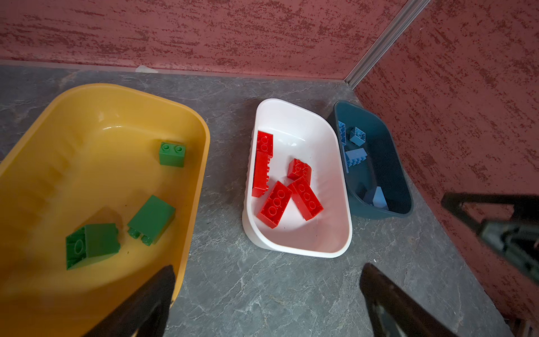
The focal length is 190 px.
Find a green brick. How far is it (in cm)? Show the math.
Position in the image: (150, 221)
Edge pixels: (138, 211), (164, 230)
Size in pixels = sqrt((164 - 138)^2 + (230 - 211)^2) = 32 px
Physical size: about 3.5 cm
Distance from the camera = focal length * physical size / size in pixels = 190 * 3.5 / 32 = 20.8 cm
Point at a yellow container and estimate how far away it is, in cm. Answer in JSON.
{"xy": [83, 172], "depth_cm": 23.4}
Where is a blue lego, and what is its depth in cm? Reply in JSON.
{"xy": [356, 134], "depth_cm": 47.5}
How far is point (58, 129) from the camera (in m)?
0.208
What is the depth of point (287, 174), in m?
0.352
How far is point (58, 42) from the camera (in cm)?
28.8
